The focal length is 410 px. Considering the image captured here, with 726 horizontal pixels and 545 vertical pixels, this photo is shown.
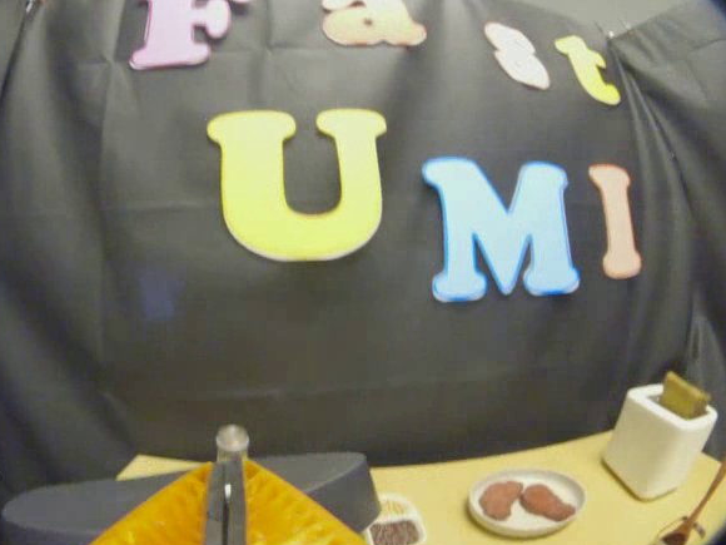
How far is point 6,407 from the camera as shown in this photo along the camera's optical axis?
55.1cm

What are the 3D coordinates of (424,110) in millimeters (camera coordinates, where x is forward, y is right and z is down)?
(780, 153, -374)

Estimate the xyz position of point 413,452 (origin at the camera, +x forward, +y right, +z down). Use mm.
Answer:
(716, 125, 390)

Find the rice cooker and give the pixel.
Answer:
(301,484)

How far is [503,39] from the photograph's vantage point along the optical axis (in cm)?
84.3

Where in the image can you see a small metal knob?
[234, 439]

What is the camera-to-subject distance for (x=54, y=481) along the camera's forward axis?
1.961 ft

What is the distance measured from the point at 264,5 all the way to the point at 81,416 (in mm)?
1153

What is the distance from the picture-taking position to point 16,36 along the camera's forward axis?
1.920ft

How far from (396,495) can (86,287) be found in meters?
0.704

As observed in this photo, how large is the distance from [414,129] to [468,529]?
31.26 inches

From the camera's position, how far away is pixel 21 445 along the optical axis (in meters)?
0.574

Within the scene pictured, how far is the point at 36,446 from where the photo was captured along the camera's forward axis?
0.582m

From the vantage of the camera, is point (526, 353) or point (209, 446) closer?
point (209, 446)

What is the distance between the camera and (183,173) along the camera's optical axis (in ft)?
2.211

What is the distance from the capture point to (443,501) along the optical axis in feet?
1.798

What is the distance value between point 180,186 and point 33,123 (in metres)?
0.411

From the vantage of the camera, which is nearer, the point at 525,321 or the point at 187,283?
the point at 187,283
